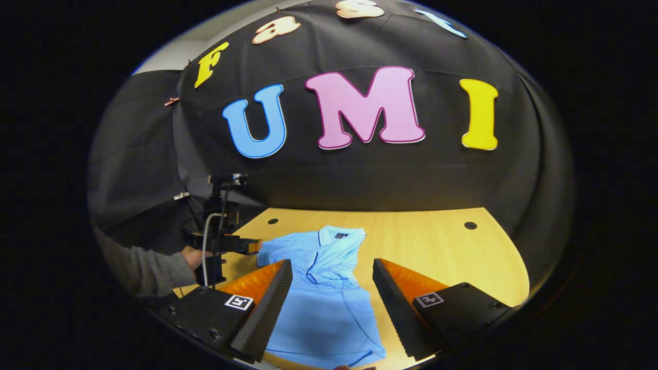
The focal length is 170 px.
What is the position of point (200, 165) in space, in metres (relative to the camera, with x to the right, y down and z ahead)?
(-0.674, -0.144, 0.655)

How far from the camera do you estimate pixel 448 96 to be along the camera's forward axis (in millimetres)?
341

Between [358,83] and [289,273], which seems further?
[358,83]

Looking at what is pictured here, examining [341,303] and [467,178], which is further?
[467,178]

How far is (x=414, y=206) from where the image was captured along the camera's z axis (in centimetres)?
61.1

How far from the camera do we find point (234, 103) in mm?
528

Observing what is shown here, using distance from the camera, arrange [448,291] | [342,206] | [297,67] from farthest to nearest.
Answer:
[342,206] → [297,67] → [448,291]

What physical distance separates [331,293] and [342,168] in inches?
18.30

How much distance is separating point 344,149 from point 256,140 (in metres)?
0.365

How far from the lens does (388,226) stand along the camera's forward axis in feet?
1.878

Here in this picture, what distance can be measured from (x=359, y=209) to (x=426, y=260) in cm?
38.5

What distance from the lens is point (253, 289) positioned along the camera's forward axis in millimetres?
86

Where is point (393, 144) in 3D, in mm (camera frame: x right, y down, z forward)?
(210, -168, 497)

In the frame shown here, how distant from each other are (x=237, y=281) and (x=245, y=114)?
2.273 ft

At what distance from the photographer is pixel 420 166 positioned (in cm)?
51.3

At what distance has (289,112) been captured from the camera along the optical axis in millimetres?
523

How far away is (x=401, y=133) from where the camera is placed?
0.467 meters

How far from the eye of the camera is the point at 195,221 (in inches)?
29.93

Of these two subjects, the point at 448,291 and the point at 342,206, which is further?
the point at 342,206

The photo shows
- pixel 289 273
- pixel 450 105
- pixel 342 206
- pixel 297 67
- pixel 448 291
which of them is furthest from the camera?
pixel 342 206

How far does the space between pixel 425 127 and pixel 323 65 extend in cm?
41.4

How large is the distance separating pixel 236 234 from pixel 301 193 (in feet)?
1.233

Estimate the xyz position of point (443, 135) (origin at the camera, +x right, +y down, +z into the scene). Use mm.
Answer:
(379, -202, 425)
